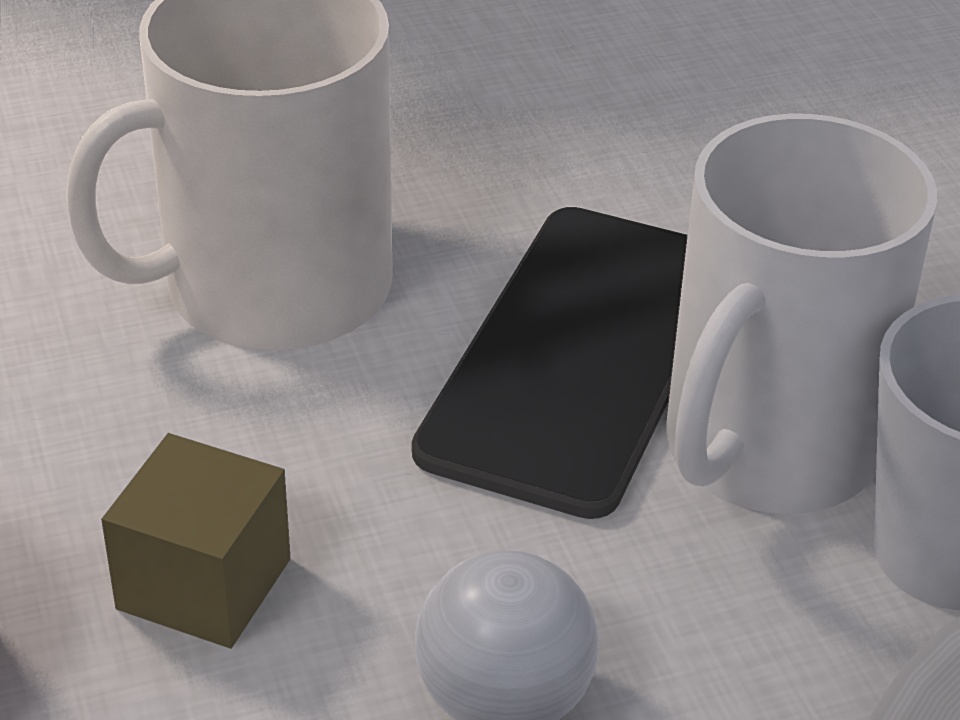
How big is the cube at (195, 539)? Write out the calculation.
True span: about 5.9 cm
Edges: (166, 626), (225, 450)
Apparent span = sqrt((225 - 166)^2 + (626 - 450)^2) = 186 px
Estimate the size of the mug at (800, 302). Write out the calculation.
True span: about 13.4 cm
Edges: (775, 512), (824, 115)
Apparent span = sqrt((824 - 775)^2 + (512 - 115)^2) = 400 px
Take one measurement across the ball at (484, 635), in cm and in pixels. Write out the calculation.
True span: about 5.3 cm
Edges: (415, 635), (597, 635)
Apparent span = 597 - 415 = 182 px
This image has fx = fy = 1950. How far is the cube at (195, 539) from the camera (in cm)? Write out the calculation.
Depth = focal length * true span / apparent span = 1950 * 5.9 / 186 = 61.9 cm
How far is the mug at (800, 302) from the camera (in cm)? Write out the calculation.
Depth = focal length * true span / apparent span = 1950 * 13.4 / 400 = 65.3 cm
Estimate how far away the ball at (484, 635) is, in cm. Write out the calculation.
Depth = focal length * true span / apparent span = 1950 * 5.3 / 182 = 56.8 cm
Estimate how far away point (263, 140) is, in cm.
65.8
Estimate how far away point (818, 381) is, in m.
0.622
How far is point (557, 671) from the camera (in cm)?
55.9
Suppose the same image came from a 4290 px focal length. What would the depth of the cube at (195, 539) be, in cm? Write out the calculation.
Depth = focal length * true span / apparent span = 4290 * 5.9 / 186 = 136.1 cm
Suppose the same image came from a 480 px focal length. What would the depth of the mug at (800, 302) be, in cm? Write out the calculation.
Depth = focal length * true span / apparent span = 480 * 13.4 / 400 = 16.1 cm
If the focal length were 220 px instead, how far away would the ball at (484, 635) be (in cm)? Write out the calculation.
Depth = focal length * true span / apparent span = 220 * 5.3 / 182 = 6.4 cm
